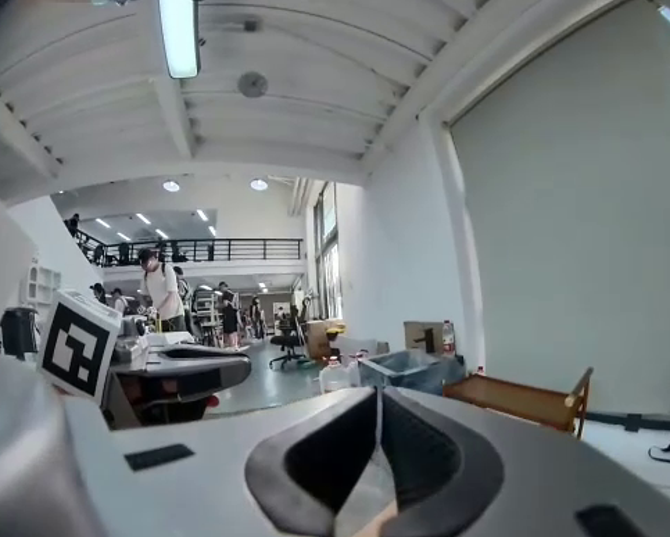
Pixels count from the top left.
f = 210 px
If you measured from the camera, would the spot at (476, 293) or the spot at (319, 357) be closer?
the spot at (476, 293)
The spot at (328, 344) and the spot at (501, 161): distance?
367.4 centimeters
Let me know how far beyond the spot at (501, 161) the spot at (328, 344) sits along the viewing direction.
273.8 centimeters
